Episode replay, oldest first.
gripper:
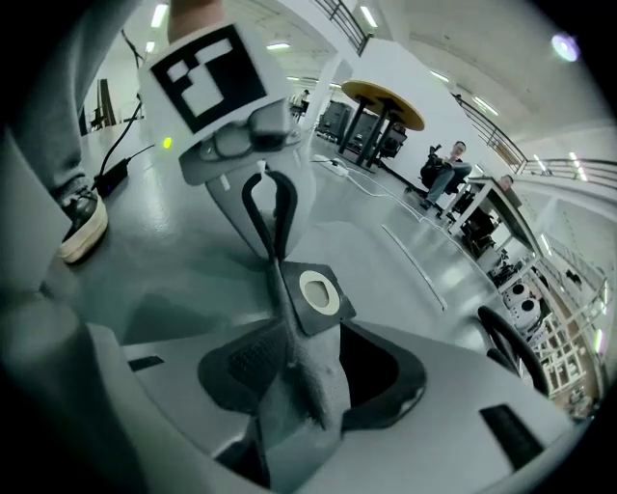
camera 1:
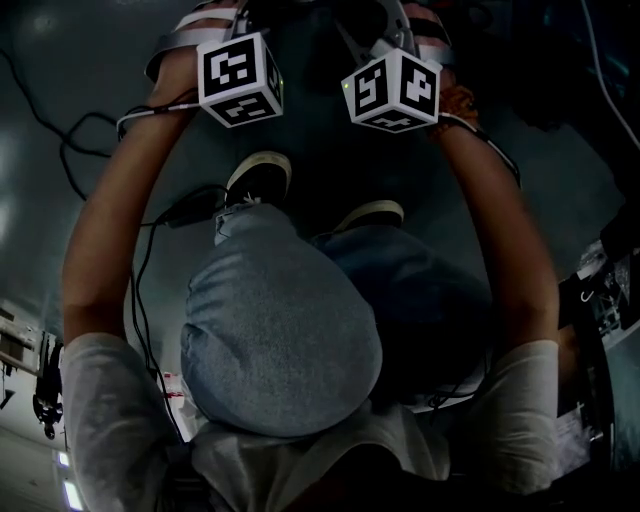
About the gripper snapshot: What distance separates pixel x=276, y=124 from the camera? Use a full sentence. Pixel x=276, y=124 appears at a camera distance of 7.0 cm.
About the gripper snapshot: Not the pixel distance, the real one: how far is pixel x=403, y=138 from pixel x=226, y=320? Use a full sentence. The real-world distance between pixel x=403, y=138 and pixel x=226, y=320 is approximately 375.7 cm.
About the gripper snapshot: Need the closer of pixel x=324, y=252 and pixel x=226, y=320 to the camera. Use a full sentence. For pixel x=324, y=252 versus pixel x=226, y=320, closer to the camera is pixel x=226, y=320.
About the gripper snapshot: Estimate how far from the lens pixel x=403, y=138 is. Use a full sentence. By my estimate, pixel x=403, y=138 is 227.9 cm from the camera.
